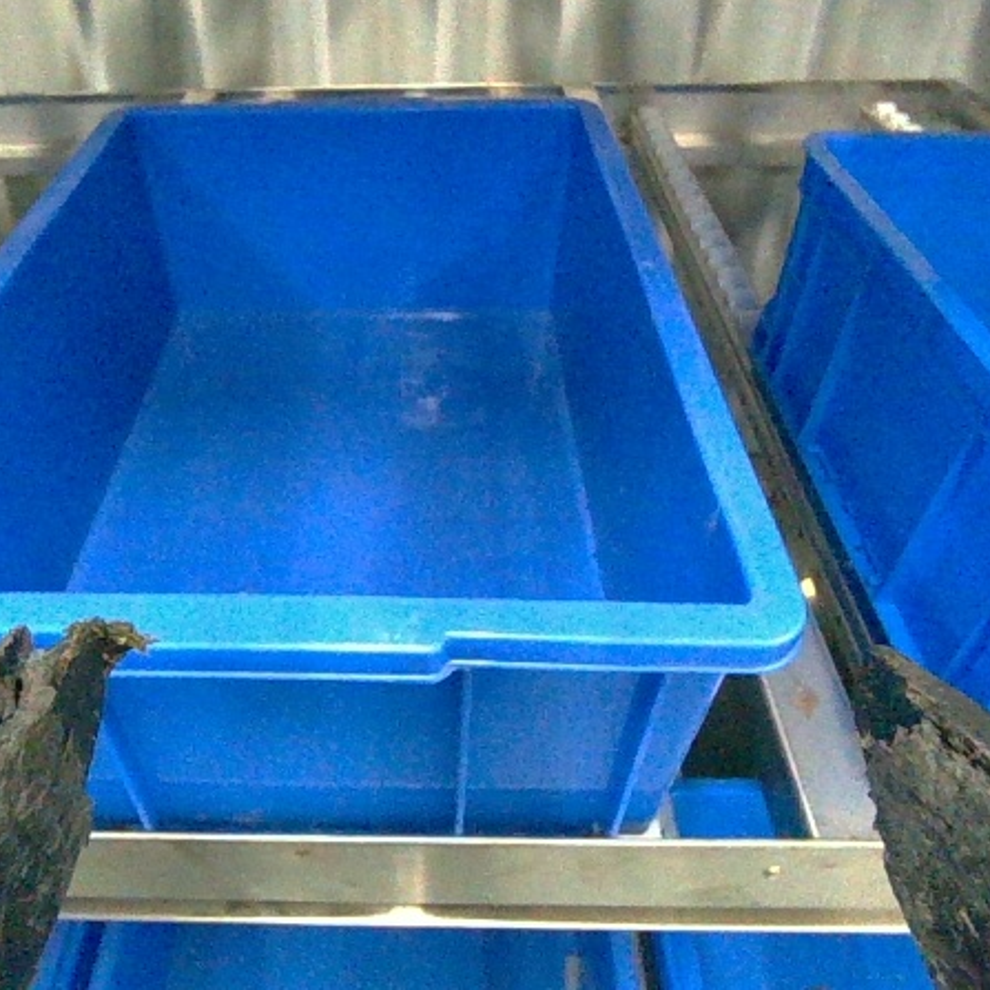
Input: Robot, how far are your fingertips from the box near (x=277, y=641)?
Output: 18.0cm away.
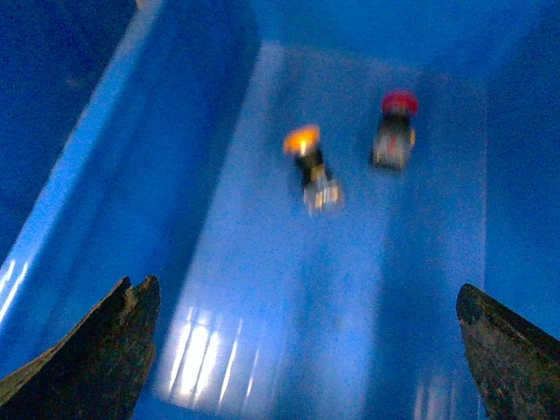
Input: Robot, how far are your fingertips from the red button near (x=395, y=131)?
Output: 29.9cm away.
